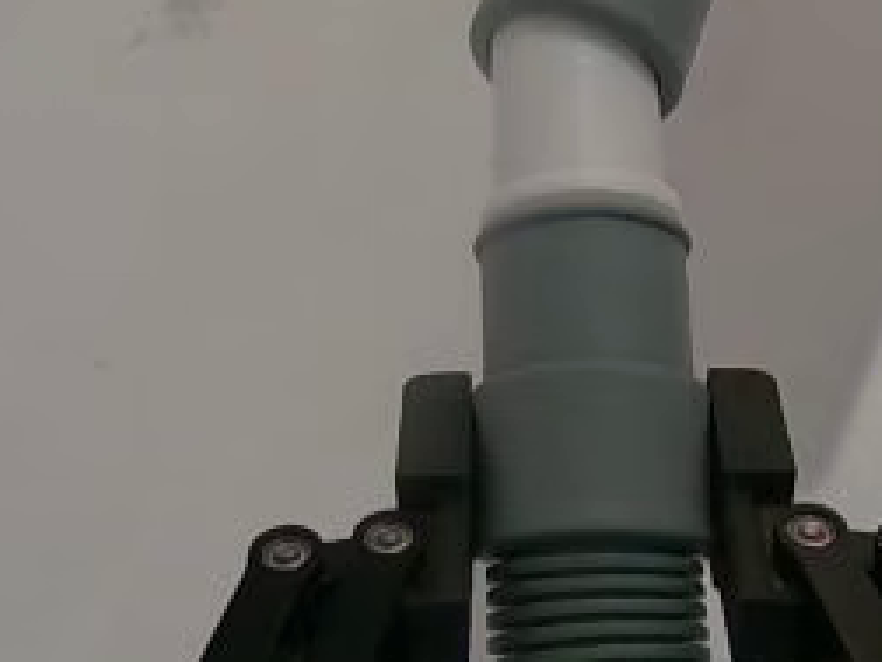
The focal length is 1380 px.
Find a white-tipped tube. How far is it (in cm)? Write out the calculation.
Position in the image: (579, 96)
Edges: (495, 122), (659, 122)
Apparent size = 659 - 495 = 164 px
Physical size ~ 1.9 cm
Distance from the camera = focal length * physical size / apparent size = 1380 * 1.9 / 164 = 16.0 cm
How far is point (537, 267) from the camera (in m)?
0.15
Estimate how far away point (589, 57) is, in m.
0.16
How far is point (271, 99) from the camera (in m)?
0.29
